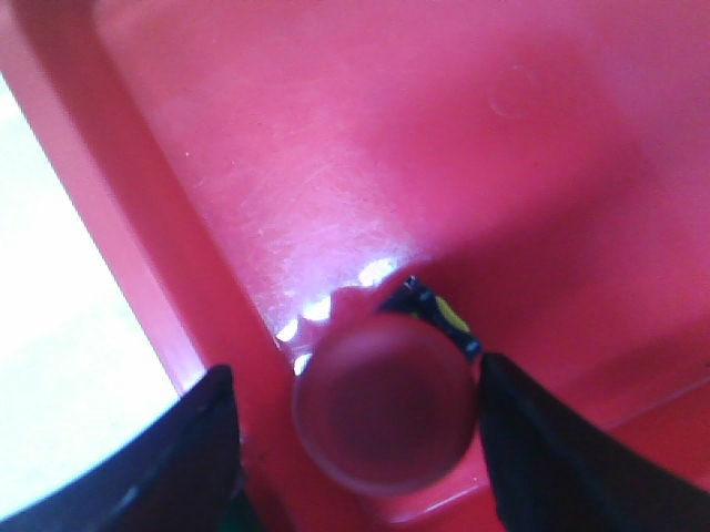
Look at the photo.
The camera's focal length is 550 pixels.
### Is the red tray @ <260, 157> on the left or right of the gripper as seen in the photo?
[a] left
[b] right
[a] left

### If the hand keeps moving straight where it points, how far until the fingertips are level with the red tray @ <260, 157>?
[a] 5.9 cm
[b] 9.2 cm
[b] 9.2 cm

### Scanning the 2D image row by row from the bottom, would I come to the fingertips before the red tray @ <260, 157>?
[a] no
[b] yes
[b] yes

